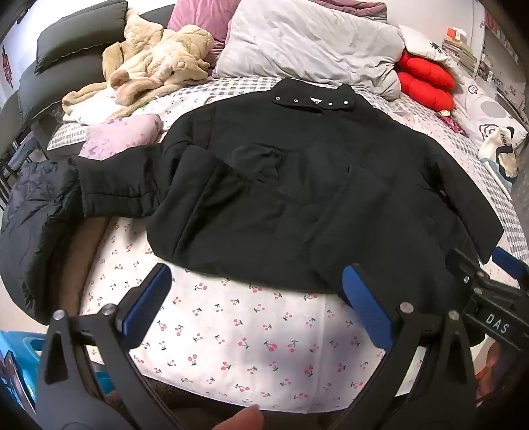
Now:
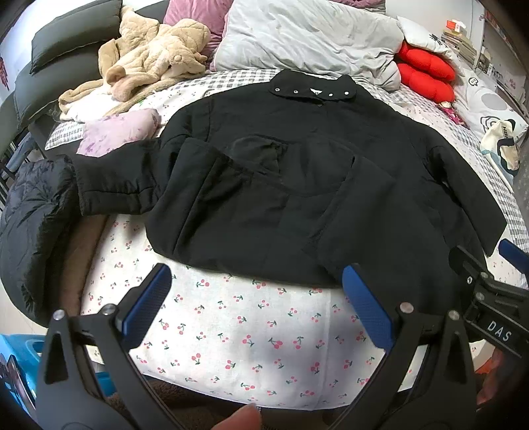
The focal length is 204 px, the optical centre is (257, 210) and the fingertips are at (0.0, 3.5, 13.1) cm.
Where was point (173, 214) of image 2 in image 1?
[173, 219]
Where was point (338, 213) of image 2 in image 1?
[331, 221]
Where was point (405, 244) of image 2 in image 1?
[398, 252]
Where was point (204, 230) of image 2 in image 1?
[203, 235]
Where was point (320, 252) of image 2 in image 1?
[313, 258]
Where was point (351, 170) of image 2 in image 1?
[346, 179]
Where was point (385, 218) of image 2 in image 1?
[378, 226]
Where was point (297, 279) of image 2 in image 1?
[292, 284]
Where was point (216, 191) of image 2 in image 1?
[216, 198]
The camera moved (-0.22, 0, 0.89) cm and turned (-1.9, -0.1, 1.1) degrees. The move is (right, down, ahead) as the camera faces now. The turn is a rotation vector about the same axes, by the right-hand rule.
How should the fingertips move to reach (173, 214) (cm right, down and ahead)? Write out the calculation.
Match in image 1: (173, 219)
Lens distortion: small
With the camera's turn undone = (173, 219) rotated by (1.9, 0.1, -1.1) degrees = (174, 214)
Parallax in x = 174 - 173 = 1 px, too small to triangulate
Depth ≈ 24.9 cm
Right of the camera ≈ -10.9 cm
Down from the camera ≈ 0.5 cm
Offset = (right, down, depth) - fingertips = (-10.9, 0.5, 24.9) - (0.0, 3.5, 13.1) = (-10.9, -3.0, 11.8) cm
Between the fingers? no
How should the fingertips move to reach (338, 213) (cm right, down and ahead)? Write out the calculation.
Match in image 1: (331, 221)
Lens distortion: small
With the camera's turn undone = (331, 221) rotated by (1.9, 0.1, -1.1) degrees = (331, 213)
Parallax in x = 331 - 338 = -7 px, too small to triangulate
Depth ≈ 16.6 cm
Right of the camera ≈ 6.9 cm
Down from the camera ≈ 0.2 cm
Offset = (right, down, depth) - fingertips = (6.9, 0.2, 16.6) - (0.0, 3.5, 13.1) = (6.9, -3.3, 3.5) cm
Between the fingers? no
